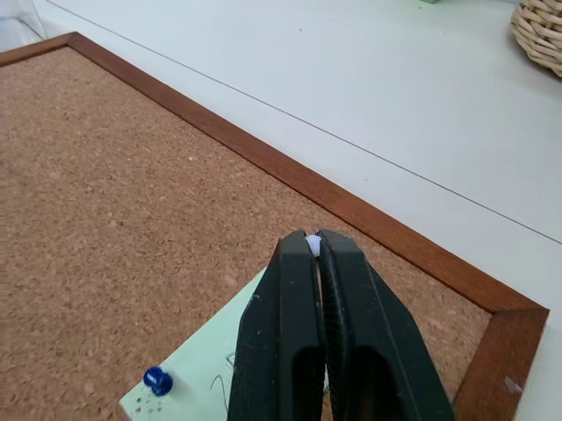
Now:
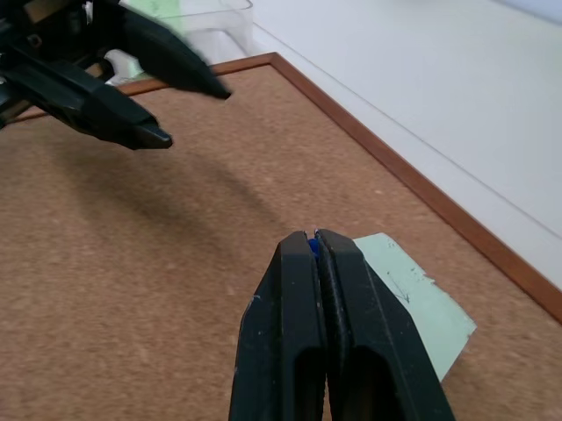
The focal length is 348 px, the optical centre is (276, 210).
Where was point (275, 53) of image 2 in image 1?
[74, 32]
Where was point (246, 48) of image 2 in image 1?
[37, 32]
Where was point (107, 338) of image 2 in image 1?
out of view
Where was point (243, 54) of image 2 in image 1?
[37, 40]
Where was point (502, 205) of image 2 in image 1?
[332, 143]
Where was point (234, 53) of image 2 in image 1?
[23, 40]
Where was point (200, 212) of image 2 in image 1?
out of view
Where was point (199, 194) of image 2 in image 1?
out of view
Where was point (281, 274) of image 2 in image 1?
on the gripper
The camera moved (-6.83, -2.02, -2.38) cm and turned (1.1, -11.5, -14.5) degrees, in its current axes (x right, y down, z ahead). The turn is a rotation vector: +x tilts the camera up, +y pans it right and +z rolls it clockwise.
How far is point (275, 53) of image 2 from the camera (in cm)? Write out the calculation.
Match in image 1: (74, 32)
Lens distortion: small
Corrected for the turn = (74, 32) rotated by (-1.1, 11.5, 14.5) degrees = (204, 21)
Shift in x = 204 - 275 = -71 px
Pixels from centre = 204 - 276 = -72 px
Depth = (focal length · move right - pixels from centre · move ahead) / shift = (348 · (-6.83) - (-72) · (-2.38)) / (-71) = (-2376.84 - 171.36) / (-71) = -2548.2 / (-71) = 35.9 cm
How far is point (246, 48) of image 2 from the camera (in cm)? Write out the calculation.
Match in image 1: (37, 32)
Lens distortion: small
Corrected for the turn = (37, 32) rotated by (-1.1, 11.5, 14.5) degrees = (173, 16)
Shift in x = 173 - 246 = -73 px
Pixels from centre = 173 - 276 = -103 px
Depth = (focal length · move right - pixels from centre · move ahead) / shift = (348 · (-6.83) - (-103) · (-2.38)) / (-73) = (-2376.84 - 245.14) / (-73) = -2621.98 / (-73) = 35.9 cm
